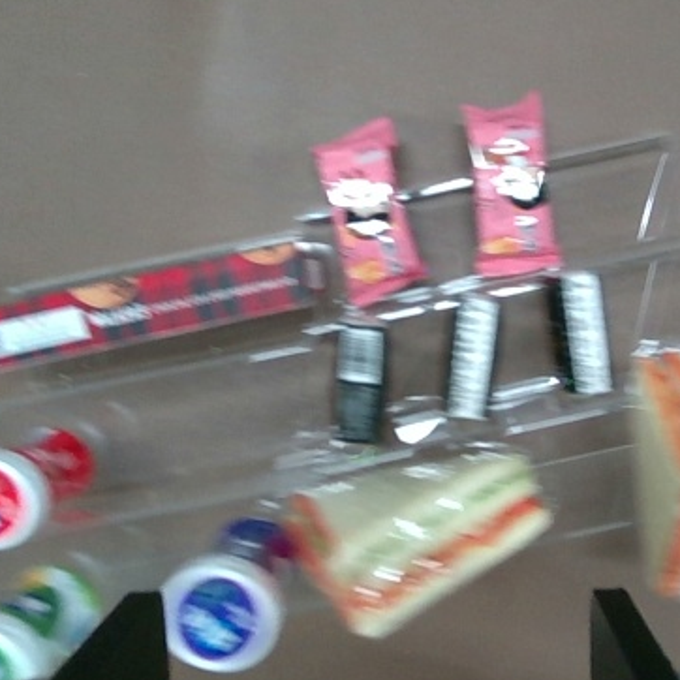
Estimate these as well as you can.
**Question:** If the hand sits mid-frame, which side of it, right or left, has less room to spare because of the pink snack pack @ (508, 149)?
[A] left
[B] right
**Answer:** [B]

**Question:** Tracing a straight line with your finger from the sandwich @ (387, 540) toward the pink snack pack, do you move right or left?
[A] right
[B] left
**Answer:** [A]

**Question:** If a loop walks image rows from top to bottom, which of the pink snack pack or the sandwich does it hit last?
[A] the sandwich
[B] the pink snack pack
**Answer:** [A]

